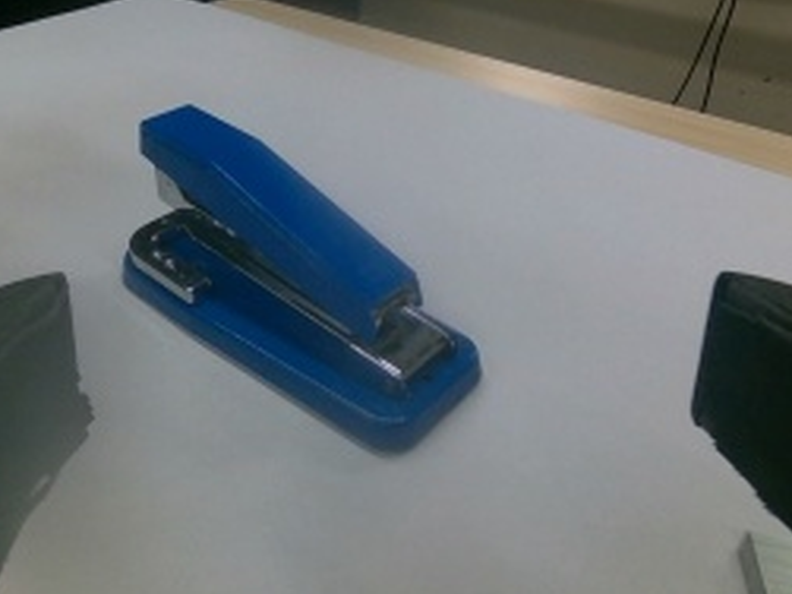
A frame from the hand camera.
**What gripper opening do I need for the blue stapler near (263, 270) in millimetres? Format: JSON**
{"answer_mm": 60}

